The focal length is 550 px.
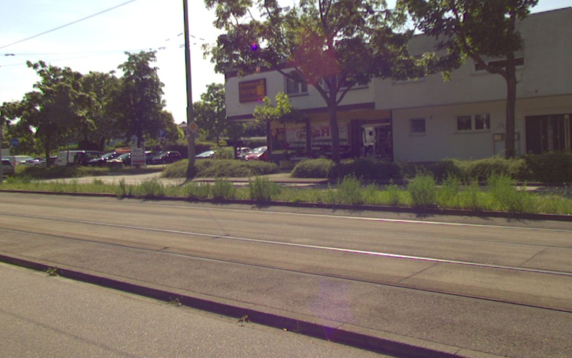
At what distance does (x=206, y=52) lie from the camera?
84.5 ft

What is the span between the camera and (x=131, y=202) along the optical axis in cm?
1685

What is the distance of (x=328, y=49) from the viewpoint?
25.2 m

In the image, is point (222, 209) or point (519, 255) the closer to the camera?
point (519, 255)

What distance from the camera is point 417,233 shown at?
9.24m

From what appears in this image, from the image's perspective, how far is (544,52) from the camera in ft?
84.4

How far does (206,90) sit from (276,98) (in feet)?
110

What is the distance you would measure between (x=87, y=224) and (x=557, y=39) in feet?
73.8

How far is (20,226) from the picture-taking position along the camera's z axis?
12.2 metres

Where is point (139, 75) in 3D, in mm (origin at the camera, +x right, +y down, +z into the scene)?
(-12067, -8266, 44114)

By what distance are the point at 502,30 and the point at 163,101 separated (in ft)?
108

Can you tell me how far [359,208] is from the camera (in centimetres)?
1223

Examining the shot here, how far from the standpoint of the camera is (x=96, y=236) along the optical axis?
10294 millimetres

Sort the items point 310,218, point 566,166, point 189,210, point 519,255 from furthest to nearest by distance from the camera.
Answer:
point 566,166 > point 189,210 > point 310,218 > point 519,255

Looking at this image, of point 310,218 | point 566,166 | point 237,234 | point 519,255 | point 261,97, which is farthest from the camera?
point 261,97

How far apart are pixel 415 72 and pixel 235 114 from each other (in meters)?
14.8

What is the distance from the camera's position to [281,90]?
117 ft

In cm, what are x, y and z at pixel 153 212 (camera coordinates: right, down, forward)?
(-341, 84, 1393)

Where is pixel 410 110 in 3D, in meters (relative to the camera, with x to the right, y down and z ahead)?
(7.19, -3.89, 32.19)

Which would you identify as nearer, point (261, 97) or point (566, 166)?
point (566, 166)

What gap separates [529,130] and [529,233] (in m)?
21.9

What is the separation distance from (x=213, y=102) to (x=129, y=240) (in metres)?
56.6

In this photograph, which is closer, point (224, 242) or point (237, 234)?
point (224, 242)
